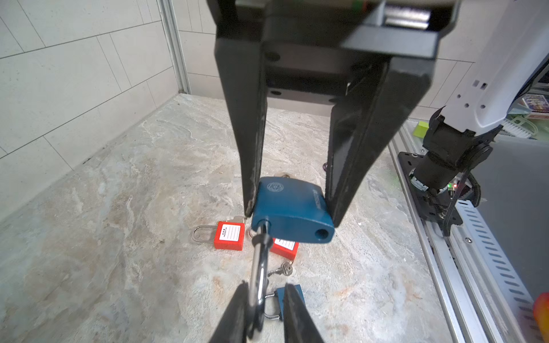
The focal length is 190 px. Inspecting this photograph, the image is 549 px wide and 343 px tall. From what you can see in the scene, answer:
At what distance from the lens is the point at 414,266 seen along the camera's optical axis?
312mm

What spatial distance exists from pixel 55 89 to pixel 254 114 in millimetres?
551

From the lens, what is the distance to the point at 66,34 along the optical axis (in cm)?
39.7

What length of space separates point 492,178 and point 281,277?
1.843 ft

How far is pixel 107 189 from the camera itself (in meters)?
0.395

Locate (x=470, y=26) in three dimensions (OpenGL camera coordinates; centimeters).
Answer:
(51.9, 36.7, -48.6)

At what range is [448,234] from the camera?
0.344 meters

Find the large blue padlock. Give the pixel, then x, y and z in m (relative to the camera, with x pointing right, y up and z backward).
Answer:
[289,208], at (0.013, -0.013, -0.100)

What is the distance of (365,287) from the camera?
0.286 meters

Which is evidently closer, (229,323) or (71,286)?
(229,323)

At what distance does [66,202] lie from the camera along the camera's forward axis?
37.0cm

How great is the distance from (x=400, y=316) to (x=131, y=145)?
63.7 cm

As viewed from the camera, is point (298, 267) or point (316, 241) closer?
point (316, 241)

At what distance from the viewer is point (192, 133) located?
0.543m

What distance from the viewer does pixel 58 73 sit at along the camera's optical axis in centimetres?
39.6

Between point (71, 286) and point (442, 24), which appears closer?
point (442, 24)

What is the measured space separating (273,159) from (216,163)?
140 millimetres

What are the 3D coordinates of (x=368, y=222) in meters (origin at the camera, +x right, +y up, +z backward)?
(0.197, -0.073, -0.363)
